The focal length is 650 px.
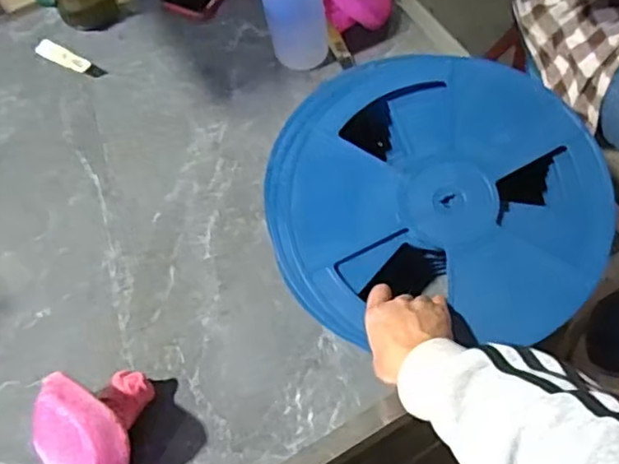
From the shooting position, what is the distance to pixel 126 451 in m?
0.575

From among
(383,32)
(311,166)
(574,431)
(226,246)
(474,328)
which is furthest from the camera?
(383,32)

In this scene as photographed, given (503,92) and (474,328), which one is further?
(503,92)

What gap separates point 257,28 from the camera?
3.111 ft

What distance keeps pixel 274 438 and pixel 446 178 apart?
1.023 ft

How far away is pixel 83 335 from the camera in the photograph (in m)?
0.727

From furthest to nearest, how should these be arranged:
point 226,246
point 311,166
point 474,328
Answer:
point 226,246 > point 311,166 > point 474,328

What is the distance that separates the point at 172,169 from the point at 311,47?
0.237 meters

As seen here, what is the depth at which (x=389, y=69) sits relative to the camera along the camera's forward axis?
0.723 metres

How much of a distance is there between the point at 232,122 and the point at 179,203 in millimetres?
132

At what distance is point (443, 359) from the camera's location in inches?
18.90

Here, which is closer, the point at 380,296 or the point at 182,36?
the point at 380,296

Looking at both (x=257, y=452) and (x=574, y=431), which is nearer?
(x=574, y=431)

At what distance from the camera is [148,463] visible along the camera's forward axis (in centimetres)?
64.0

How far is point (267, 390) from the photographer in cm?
65.7

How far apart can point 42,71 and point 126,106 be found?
0.138m

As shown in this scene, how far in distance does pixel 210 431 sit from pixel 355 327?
0.597 ft

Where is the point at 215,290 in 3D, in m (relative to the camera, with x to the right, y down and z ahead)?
(-0.101, 0.069, 0.733)

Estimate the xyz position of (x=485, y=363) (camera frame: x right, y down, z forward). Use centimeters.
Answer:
(12.7, 9.5, 44.6)

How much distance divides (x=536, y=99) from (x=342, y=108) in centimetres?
20.3

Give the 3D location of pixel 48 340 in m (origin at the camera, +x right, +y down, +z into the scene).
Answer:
(-0.279, 0.122, 0.729)

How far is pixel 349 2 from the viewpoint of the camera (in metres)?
0.895

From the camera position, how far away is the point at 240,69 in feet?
2.999
